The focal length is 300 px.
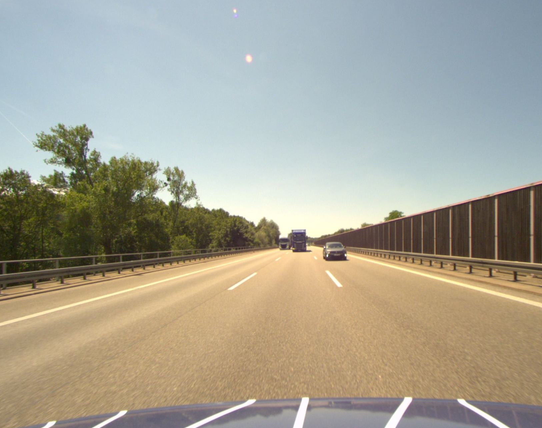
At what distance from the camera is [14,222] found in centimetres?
6486

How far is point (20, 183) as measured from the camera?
222ft

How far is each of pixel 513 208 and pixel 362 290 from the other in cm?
685

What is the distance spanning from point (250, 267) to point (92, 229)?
1905 inches

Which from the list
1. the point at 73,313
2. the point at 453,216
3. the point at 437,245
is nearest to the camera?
the point at 73,313

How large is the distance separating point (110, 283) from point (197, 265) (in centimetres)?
1140

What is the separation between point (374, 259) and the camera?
2453 cm

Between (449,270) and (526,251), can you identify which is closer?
(526,251)

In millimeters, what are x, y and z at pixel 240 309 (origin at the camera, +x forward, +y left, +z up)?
(7681, 743, -2468)

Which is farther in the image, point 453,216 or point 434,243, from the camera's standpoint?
point 434,243

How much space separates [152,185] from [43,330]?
69361mm

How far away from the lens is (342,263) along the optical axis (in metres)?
21.6

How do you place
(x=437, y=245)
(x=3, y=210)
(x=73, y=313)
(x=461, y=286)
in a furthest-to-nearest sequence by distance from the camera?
1. (x=3, y=210)
2. (x=437, y=245)
3. (x=461, y=286)
4. (x=73, y=313)

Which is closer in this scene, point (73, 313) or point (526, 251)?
point (73, 313)

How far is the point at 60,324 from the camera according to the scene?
714 centimetres

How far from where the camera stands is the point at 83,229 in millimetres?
58340

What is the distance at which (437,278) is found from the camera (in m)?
11.9

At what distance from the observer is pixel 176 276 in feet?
55.9

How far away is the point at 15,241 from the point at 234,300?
75542 millimetres

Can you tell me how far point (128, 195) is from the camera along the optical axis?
210 feet

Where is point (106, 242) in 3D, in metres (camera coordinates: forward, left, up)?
(69.79, 34.68, -6.69)

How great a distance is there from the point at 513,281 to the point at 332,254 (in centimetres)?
1851

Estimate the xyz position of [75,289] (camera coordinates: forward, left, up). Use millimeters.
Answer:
(13135, 7824, -3140)
